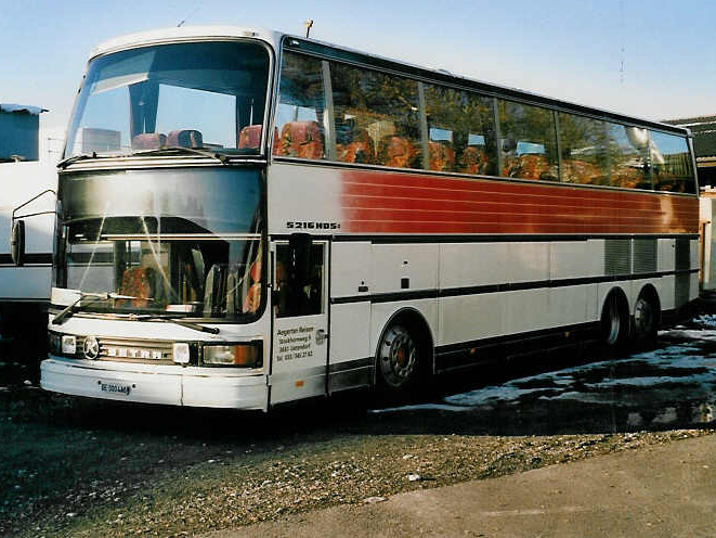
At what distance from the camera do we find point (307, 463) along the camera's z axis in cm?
751

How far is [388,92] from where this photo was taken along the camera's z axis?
32.3 feet

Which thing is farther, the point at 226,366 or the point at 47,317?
the point at 47,317

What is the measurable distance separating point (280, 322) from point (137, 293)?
1278 millimetres

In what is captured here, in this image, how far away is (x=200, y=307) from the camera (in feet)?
26.6

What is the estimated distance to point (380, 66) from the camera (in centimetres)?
974

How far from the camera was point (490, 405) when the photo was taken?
10.1 metres

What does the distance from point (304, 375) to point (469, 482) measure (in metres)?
2.30

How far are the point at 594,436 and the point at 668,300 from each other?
7.97 meters

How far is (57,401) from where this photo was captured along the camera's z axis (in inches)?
402

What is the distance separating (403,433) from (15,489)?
11.2 ft

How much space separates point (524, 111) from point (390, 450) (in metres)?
5.79

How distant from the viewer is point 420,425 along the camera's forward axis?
8970 mm

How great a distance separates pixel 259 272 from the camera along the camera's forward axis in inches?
320

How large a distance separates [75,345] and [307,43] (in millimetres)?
3489

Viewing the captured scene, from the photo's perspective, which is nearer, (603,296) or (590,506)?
(590,506)

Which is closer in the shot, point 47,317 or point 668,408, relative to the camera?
point 668,408

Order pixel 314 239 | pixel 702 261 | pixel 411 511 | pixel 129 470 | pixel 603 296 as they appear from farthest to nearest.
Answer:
pixel 702 261
pixel 603 296
pixel 314 239
pixel 129 470
pixel 411 511

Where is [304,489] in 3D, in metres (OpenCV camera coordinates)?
(-0.38, 1.56, 6.73)

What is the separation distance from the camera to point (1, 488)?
22.0 feet

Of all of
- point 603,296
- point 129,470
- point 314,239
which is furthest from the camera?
point 603,296

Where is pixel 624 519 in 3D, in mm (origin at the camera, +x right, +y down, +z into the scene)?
(1685, 1578, 6004)

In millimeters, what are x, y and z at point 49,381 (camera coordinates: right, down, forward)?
(-2847, 1033, 8725)
